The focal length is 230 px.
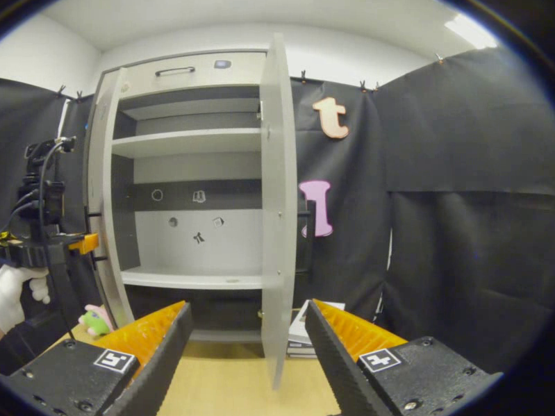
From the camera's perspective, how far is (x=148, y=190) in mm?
769

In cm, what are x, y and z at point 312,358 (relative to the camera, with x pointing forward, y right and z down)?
(64.8, 15.9, 62.5)

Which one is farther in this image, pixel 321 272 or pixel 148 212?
pixel 321 272

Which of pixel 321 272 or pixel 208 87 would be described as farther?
pixel 321 272

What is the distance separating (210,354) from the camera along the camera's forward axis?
25.58 inches

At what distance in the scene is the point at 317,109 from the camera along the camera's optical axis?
1118mm

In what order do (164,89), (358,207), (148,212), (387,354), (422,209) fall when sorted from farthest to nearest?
1. (358,207)
2. (422,209)
3. (148,212)
4. (164,89)
5. (387,354)

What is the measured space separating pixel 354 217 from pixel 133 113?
1165 millimetres

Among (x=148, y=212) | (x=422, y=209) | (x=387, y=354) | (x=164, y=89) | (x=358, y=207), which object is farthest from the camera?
(x=358, y=207)

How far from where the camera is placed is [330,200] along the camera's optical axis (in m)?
1.129

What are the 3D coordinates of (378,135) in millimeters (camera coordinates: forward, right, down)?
(1170, 611, -486)

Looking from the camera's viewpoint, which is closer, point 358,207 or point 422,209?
point 422,209

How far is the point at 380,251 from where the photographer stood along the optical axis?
3.908 ft

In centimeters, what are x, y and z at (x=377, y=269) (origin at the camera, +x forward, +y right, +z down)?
(119.8, 61.3, 40.5)

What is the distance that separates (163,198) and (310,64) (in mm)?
1237

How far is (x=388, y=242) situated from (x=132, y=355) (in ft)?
4.438

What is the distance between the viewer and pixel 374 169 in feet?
3.828

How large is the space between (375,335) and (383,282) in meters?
1.358

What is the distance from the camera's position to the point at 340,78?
1155mm

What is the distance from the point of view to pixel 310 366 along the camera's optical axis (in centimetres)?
59.8

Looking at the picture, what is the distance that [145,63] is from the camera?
1.487ft

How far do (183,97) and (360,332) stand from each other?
2.371 feet

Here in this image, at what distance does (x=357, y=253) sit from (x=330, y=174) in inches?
20.08
